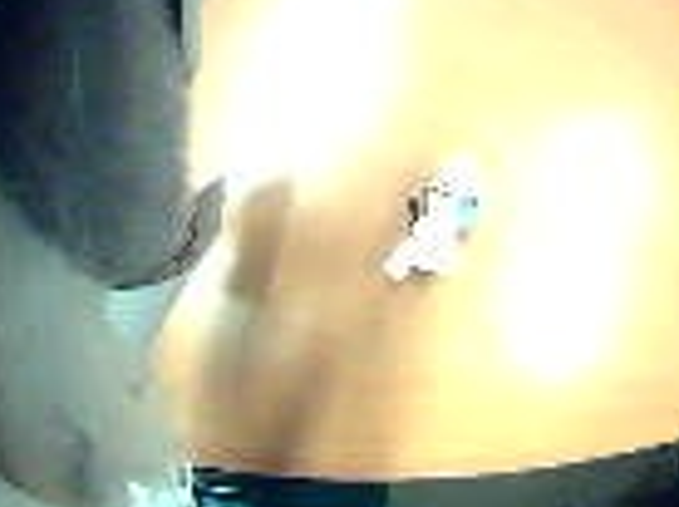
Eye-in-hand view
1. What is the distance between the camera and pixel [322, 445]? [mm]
Approx. 383 millimetres
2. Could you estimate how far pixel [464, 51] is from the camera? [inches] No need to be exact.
Approx. 15 inches
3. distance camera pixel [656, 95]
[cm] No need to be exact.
Approx. 39 centimetres
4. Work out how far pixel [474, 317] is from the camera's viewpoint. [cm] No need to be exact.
Approx. 39 centimetres
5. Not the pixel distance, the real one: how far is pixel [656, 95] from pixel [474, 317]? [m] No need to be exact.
Approx. 0.45 metres
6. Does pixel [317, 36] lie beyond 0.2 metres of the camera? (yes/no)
Yes
